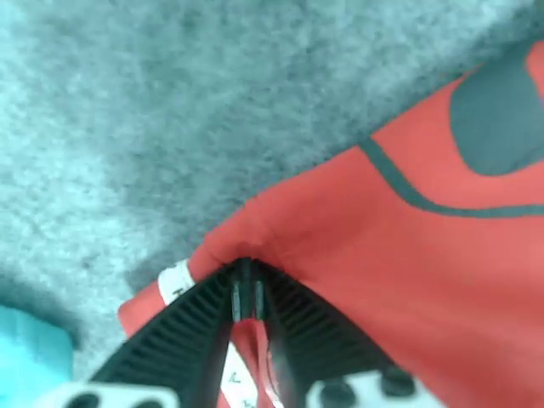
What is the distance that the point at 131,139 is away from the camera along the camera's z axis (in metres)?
0.114

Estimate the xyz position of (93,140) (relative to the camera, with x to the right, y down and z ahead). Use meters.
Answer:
(-0.053, -0.019, 0.114)

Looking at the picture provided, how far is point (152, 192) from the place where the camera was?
0.120 m

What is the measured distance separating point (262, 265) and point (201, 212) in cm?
2.6

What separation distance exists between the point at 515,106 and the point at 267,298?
0.088 meters

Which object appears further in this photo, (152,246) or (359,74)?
(152,246)

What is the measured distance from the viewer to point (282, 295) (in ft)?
0.362

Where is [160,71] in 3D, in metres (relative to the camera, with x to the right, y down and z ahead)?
(-0.031, -0.037, 0.107)

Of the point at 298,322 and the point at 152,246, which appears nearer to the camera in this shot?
the point at 298,322

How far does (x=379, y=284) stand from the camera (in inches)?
4.86

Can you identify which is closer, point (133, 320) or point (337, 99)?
point (337, 99)

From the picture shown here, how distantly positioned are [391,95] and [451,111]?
0.059ft

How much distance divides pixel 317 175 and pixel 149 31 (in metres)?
0.062

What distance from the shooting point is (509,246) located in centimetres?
11.6

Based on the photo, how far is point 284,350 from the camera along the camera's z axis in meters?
0.090

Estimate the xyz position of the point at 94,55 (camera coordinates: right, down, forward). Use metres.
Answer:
(-0.048, -0.041, 0.105)

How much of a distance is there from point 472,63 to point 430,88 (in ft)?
0.040

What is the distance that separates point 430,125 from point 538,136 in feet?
0.098

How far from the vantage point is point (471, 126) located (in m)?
0.110

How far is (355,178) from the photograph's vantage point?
0.116m

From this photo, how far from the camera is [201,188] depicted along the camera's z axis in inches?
4.71
